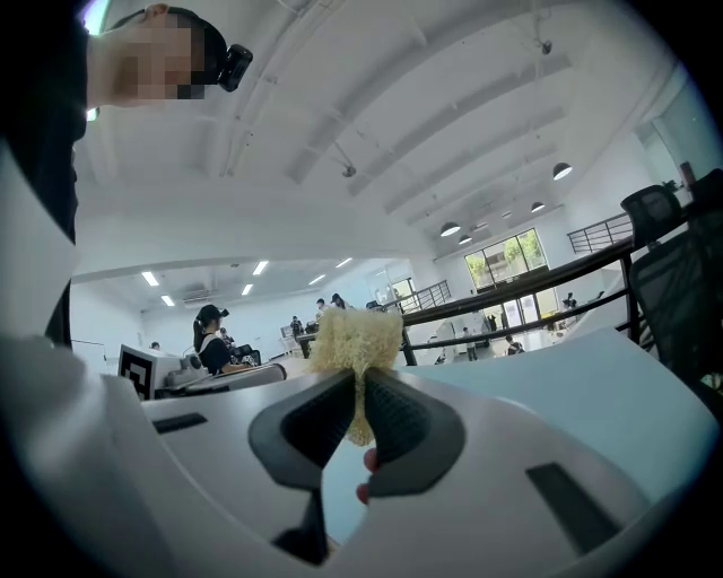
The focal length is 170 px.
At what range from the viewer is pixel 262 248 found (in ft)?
6.599

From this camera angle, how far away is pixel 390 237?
4.662 metres

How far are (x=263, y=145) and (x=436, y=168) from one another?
379.3 centimetres

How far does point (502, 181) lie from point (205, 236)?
7163 millimetres

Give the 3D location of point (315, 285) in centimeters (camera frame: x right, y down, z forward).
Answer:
(-166.8, 14.5, 612.6)

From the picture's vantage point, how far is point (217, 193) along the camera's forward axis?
5.469ft

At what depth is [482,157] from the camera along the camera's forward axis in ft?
9.950

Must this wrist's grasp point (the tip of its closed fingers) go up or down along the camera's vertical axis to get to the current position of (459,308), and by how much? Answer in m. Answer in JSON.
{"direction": "down", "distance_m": 0.101}

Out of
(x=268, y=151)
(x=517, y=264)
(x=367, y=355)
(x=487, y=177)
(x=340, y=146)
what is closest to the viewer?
(x=367, y=355)

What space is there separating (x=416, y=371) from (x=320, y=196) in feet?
10.970

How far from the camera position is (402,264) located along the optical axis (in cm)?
565.5

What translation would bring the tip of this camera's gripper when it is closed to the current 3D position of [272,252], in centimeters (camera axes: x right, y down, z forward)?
(-117.7, -44.1, 200.7)

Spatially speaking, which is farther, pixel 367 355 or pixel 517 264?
pixel 517 264

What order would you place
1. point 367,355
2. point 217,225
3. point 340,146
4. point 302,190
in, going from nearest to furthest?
point 367,355 → point 217,225 → point 340,146 → point 302,190

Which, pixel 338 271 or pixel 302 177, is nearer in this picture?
pixel 302 177

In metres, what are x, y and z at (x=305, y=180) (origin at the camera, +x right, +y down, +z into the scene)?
(-0.986, -1.803, 2.683)

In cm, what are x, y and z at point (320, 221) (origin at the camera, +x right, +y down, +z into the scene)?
(-74.1, -108.1, 294.9)

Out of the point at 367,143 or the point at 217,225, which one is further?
the point at 367,143

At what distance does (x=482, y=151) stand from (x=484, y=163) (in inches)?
16.67

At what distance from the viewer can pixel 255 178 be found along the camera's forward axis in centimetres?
214.5

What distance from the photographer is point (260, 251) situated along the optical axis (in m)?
1.977

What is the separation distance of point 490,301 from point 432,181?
426.0cm

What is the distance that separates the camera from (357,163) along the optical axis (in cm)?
289.6

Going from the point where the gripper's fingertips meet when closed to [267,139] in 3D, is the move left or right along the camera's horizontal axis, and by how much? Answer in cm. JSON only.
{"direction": "left", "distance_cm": 128.0}

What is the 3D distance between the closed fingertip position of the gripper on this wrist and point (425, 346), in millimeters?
1091

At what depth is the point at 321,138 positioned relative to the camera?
207.9 cm

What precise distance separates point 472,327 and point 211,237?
8.283 metres
